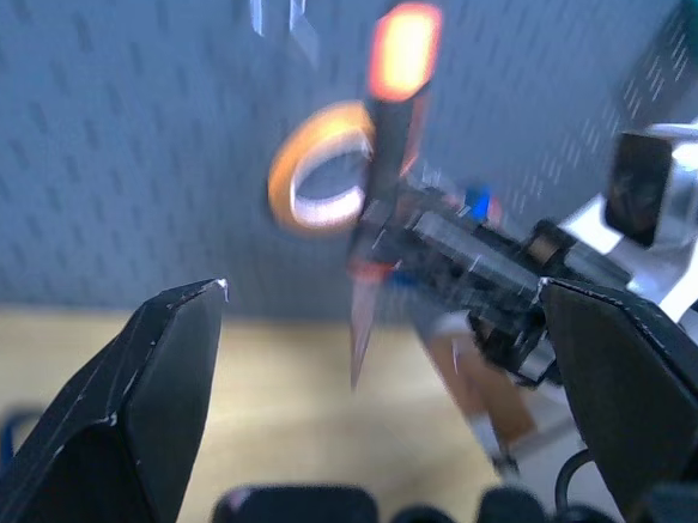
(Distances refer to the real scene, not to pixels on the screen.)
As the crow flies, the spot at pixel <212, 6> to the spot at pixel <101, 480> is 223 millimeters.
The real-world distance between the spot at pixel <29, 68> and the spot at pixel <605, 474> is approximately 260 millimeters.
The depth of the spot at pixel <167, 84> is 242 millimeters.
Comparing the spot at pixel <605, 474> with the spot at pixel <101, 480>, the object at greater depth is the spot at pixel <605, 474>.
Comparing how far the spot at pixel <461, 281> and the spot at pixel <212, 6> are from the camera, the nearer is the spot at pixel <461, 281>.
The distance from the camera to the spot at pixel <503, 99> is 376 millimeters.
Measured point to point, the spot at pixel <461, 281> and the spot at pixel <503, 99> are 280 millimeters apart.
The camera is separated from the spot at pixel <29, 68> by 209 millimeters.
